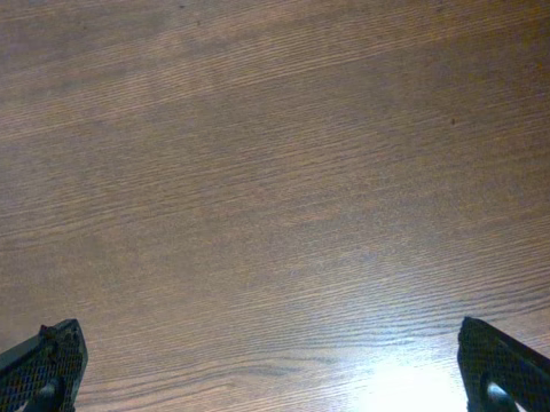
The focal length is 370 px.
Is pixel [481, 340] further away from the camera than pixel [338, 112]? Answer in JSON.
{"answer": false}
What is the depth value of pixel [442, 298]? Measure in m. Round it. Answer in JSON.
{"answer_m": 0.35}
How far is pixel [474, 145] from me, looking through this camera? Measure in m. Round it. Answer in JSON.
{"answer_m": 0.36}
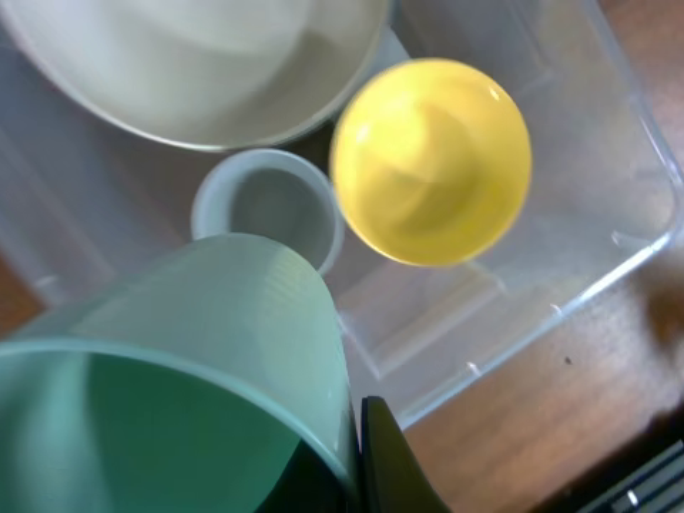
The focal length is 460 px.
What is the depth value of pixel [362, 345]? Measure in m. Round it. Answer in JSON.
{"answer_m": 0.36}
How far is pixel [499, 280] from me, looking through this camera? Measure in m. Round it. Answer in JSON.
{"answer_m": 0.36}
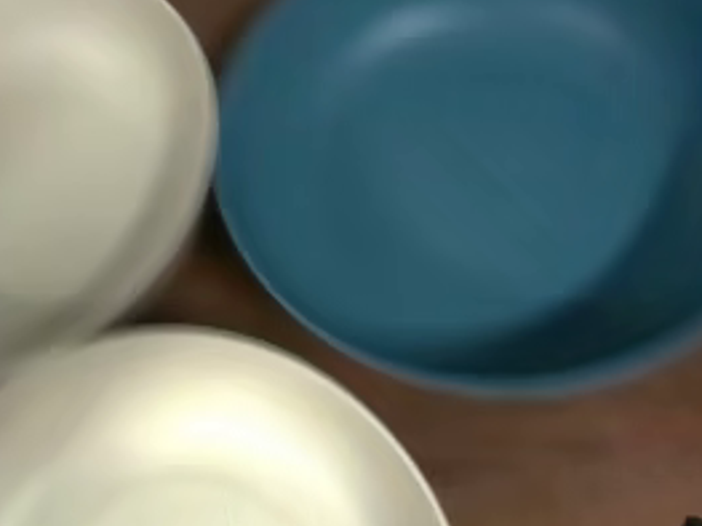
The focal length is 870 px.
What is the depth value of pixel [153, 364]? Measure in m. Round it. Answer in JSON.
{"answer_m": 0.30}
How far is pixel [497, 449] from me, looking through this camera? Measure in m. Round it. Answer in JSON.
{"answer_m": 0.32}
